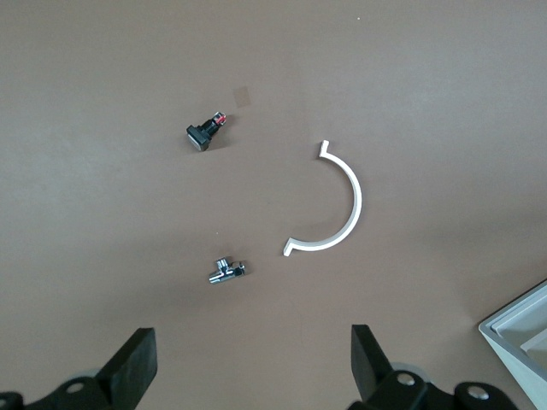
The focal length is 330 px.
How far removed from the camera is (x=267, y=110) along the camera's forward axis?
52.3 centimetres

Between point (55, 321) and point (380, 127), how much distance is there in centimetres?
64.3

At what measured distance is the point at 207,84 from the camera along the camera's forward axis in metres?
0.518

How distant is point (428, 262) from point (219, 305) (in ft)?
1.188

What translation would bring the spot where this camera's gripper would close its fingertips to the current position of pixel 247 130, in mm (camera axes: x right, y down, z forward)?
(-35, -187, 363)

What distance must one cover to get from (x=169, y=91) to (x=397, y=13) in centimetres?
37.1

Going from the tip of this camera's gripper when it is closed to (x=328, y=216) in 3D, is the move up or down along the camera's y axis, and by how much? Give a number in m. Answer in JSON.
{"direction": "up", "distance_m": 0.049}

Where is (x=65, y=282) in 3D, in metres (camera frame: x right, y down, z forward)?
(-0.362, 0.126, 0.564)

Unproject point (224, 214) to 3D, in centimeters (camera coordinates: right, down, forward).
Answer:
(-8.5, 1.0, 54.6)

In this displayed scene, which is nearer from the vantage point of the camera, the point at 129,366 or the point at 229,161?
the point at 129,366

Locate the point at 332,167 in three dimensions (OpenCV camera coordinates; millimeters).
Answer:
(90, -66, 533)

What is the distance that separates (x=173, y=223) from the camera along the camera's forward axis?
1.800 feet

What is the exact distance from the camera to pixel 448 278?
1.829ft

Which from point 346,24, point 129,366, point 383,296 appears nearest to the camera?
point 129,366

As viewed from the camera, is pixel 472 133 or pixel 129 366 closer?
pixel 129 366

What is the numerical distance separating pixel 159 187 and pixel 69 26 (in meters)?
0.280

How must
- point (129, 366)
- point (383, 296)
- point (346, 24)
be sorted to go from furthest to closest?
point (383, 296) → point (346, 24) → point (129, 366)

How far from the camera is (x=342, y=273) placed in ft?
1.831

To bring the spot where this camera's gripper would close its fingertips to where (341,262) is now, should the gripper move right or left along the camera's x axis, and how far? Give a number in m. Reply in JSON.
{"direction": "right", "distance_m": 0.120}

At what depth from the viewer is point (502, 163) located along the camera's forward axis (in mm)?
530

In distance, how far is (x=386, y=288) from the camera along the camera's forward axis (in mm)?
561

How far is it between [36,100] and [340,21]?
1.624 ft

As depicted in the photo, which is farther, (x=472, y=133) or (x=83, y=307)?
(x=83, y=307)

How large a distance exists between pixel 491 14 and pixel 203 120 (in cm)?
46.9

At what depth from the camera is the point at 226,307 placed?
22.38 inches

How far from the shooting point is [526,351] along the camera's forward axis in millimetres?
476

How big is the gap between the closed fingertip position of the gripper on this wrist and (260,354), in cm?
45.8
